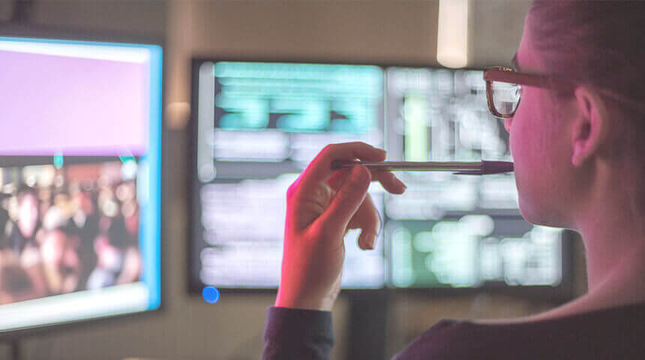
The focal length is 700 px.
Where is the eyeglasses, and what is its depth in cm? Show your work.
Pixel: (512, 86)
Edge pixels: (486, 93), (574, 82)
Apparent size = √((574 - 486)² + (93 - 82)²) = 89 px
Physical size ≈ 7.1 cm
Depth = focal length × physical size / apparent size = 700 × 7.1 / 89 = 55.8 cm
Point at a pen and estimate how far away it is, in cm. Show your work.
Pixel: (432, 166)
Edge pixels: (331, 164), (511, 167)
Apparent size = √((511 - 331)² + (167 - 164)²) = 180 px
Physical size ≈ 15.2 cm
Depth = focal length × physical size / apparent size = 700 × 15.2 / 180 = 59.1 cm
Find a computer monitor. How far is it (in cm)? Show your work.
Pixel: (374, 113)
Edge pixels: (191, 134), (566, 233)
Apparent size = √((566 - 191)² + (233 - 134)²) = 388 px
Physical size ≈ 50.6 cm
Depth = focal length × physical size / apparent size = 700 × 50.6 / 388 = 91.3 cm
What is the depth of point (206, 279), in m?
0.901
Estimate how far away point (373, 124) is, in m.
0.912
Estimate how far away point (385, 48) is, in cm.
102.1
